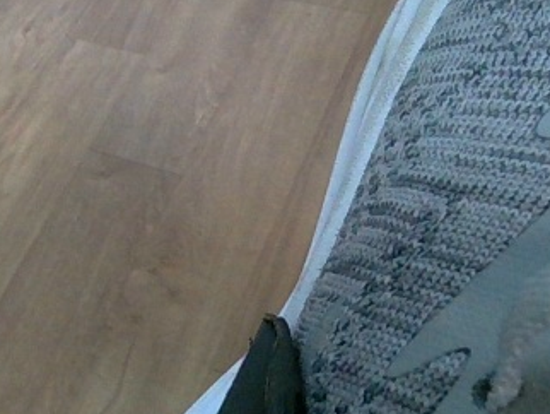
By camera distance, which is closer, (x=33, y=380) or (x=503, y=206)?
(x=503, y=206)

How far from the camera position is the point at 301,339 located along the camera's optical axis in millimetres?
89

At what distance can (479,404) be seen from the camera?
0.07 m

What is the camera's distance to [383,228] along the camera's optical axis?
9.0 cm

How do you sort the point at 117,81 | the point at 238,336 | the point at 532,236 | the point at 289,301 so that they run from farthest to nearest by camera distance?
the point at 117,81
the point at 238,336
the point at 289,301
the point at 532,236

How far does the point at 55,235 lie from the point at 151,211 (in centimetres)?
9.8

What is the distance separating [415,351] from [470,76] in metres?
0.04

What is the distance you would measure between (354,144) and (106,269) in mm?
526

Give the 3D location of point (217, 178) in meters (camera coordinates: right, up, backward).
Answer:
(-0.055, 0.027, -0.650)

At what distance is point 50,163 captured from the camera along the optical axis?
0.69 metres

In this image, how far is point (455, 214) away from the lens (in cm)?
8.2

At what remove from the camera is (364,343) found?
8.2 centimetres

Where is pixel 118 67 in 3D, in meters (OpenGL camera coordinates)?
(-0.172, 0.153, -0.738)

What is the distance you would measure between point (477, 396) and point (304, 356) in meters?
0.02

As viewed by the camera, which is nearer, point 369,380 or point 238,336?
point 369,380

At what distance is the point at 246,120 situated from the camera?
67.8 centimetres

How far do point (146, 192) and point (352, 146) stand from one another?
54.3 cm

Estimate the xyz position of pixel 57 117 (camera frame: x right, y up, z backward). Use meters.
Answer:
(-0.235, 0.097, -0.719)

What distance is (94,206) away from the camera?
0.66m

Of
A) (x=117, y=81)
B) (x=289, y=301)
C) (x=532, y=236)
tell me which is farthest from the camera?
(x=117, y=81)

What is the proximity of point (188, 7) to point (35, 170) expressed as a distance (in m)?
0.25

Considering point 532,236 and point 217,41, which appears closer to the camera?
point 532,236

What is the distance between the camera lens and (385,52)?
0.460 ft
